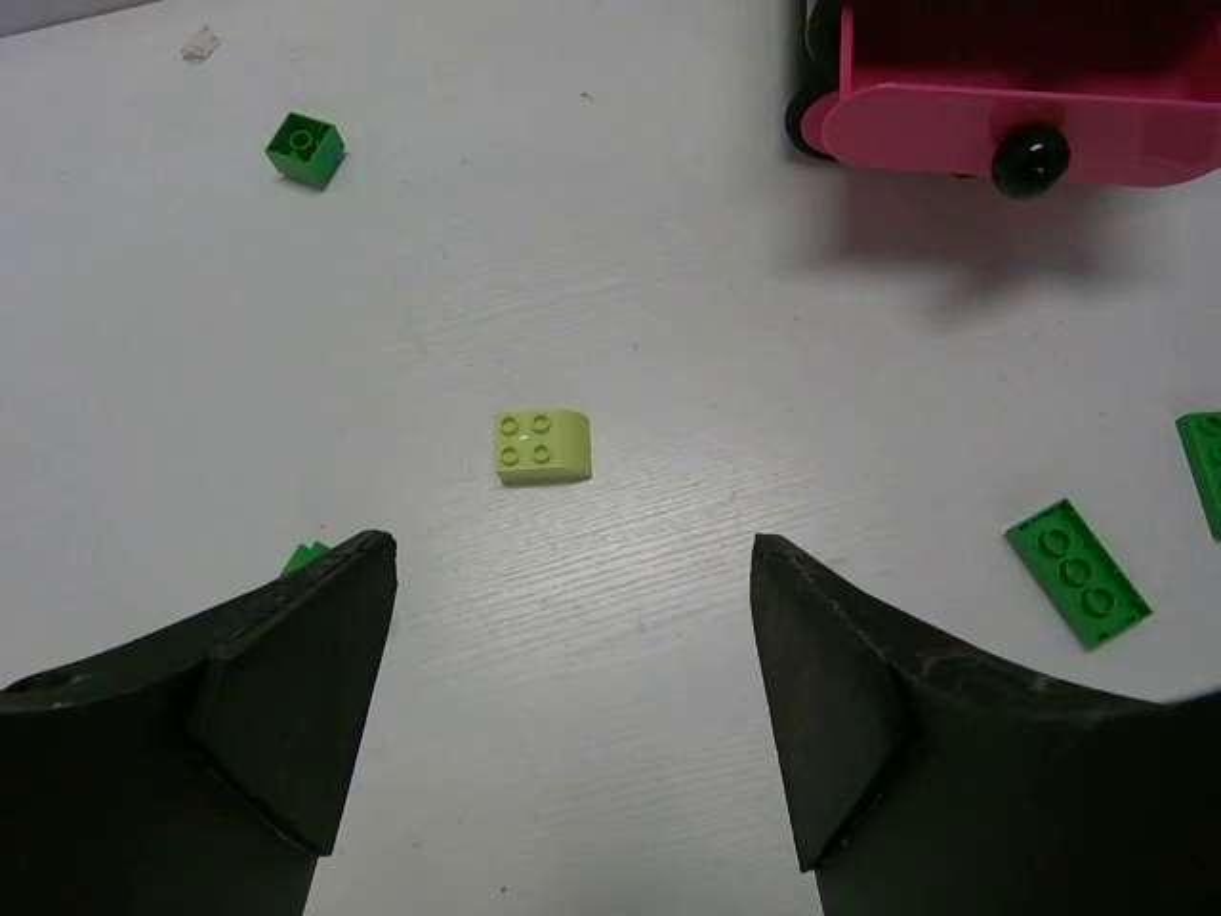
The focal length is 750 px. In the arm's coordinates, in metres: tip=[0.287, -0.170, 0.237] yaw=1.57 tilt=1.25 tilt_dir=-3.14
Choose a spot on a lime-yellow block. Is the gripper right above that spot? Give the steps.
Lime-yellow block: at (544, 449)
Going straight down, the gripper lands at: (595, 667)
Offset right in the picture ≈ -0.025 m
Offset up in the picture ≈ 0.104 m
Picture right, in the arm's axes = (cos(yaw), sin(yaw)) = (cos(1.57), sin(1.57)) = (0.001, 1.000)
Picture up, in the arm's axes = (-sin(yaw), cos(yaw)) = (-1.000, 0.001)
Move = offset right · picture right + offset up · picture up = -0.025 · (0.001, 1.000) + 0.104 · (-1.000, 0.001) = (-0.104, -0.025) m
New position = tip + move = (0.287, -0.170) + (-0.104, -0.025) = (0.183, -0.195) m
Length of the move = √((-0.104)² + (-0.025)²) = 0.107 m
Lined up (within 0.02 m)? 0.107 ≥ 0.02, so no
